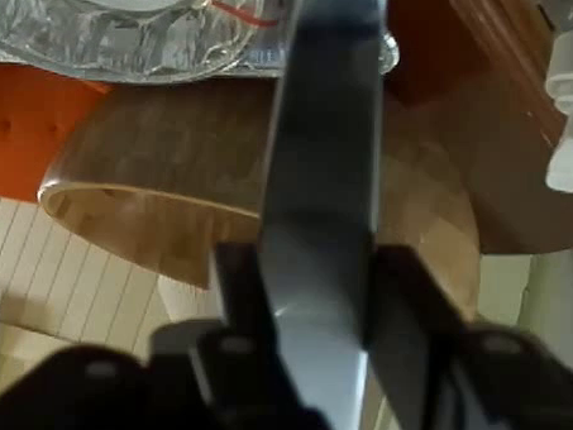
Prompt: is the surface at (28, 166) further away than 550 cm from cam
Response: No

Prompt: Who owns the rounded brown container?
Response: The photo can't tell me that.

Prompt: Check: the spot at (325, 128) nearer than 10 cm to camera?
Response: No

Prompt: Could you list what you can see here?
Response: There's a rounded brown bowl-like container, a clear ridged dish, a long grey metallic piece, black gripper parts, something orange, a reddish-brown surface, white objects at the right and a cream surface with lines.

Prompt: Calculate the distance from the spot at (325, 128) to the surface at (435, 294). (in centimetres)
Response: 3.8 cm

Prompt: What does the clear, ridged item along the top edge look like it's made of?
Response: Glass or clear plastic

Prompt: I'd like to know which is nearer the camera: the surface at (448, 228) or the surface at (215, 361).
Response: The surface at (215, 361)

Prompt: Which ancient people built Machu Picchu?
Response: The Inca

